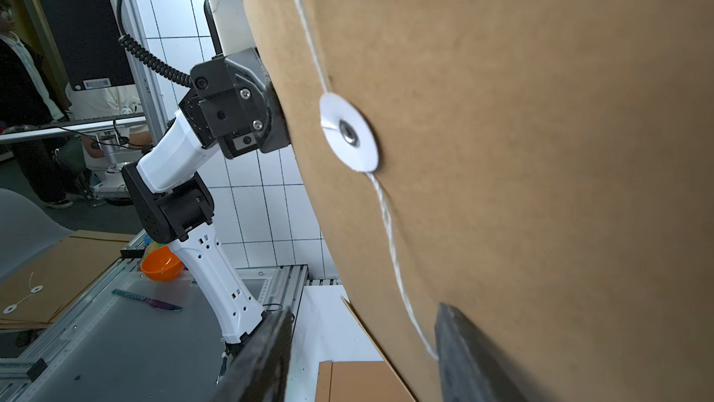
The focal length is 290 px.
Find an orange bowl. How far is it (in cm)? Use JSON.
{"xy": [161, 266], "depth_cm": 78.9}
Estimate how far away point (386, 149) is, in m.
0.083
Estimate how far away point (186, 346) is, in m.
0.643
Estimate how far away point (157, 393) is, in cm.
56.0
